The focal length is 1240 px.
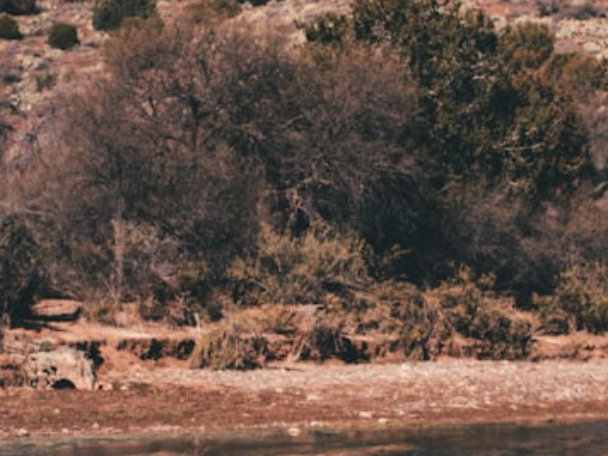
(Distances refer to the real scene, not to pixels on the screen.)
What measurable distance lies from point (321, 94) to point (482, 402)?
10.6 metres

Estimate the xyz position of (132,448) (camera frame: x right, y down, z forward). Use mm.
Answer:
(-2288, 2939, 16465)

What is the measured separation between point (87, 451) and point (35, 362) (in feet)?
16.1

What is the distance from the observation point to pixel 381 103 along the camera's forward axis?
29.7 m

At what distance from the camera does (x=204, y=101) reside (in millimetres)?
28610

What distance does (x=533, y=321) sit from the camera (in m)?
28.6

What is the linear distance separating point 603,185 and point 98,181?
15314mm

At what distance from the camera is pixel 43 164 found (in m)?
28.2

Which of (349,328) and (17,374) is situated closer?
(17,374)

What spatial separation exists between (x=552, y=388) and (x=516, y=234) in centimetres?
856

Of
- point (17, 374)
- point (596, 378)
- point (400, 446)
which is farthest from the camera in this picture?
point (596, 378)

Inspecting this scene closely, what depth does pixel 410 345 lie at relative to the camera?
2500cm

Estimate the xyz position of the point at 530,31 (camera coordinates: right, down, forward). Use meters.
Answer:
(7.50, -6.47, 41.61)

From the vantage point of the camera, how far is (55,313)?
2401 centimetres

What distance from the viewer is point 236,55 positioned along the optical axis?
1143 inches

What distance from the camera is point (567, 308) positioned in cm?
2891

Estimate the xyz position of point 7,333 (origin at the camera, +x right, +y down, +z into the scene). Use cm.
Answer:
(-532, 191, 2240)

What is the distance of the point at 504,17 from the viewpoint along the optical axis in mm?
58414

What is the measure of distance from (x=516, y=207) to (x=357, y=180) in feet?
14.8

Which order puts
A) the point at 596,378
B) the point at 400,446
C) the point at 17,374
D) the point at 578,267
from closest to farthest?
the point at 400,446 < the point at 17,374 < the point at 596,378 < the point at 578,267

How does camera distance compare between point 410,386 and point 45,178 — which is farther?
point 45,178

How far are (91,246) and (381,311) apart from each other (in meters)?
6.19

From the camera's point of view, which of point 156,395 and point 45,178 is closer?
point 156,395
